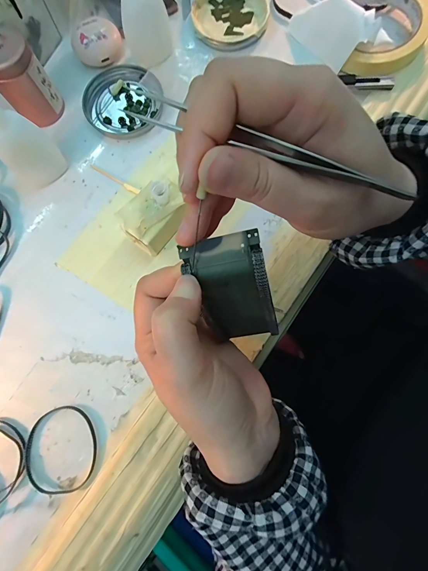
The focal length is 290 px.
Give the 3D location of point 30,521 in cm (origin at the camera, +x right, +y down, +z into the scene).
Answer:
(-14.4, 18.4, 22.9)

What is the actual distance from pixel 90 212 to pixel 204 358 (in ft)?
0.677

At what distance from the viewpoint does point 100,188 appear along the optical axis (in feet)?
0.933

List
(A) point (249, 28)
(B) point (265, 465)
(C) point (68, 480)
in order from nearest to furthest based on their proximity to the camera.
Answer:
(B) point (265, 465), (C) point (68, 480), (A) point (249, 28)

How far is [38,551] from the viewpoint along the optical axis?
0.225 meters

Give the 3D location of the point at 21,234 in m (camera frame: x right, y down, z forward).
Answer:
(-0.182, -0.048, 0.277)

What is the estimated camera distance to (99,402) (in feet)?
0.808

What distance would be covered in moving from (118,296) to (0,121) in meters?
0.161

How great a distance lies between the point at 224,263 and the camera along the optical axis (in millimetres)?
152

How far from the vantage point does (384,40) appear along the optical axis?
0.912 ft

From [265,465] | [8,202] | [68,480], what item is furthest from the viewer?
[8,202]

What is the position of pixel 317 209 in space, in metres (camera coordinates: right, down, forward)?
(0.046, -0.033, 0.129)

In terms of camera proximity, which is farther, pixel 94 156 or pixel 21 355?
pixel 94 156

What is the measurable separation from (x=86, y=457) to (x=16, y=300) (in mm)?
150

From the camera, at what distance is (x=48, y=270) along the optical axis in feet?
0.880

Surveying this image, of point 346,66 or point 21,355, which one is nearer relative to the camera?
point 21,355

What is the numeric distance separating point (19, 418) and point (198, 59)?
1.252 ft

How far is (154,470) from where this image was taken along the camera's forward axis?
22.9cm

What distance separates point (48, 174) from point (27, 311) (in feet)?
0.417

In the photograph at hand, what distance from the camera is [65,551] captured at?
222 millimetres

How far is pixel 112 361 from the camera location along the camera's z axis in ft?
0.825

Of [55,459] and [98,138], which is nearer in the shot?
[55,459]

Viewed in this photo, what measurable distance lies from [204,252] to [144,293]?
4.6 centimetres
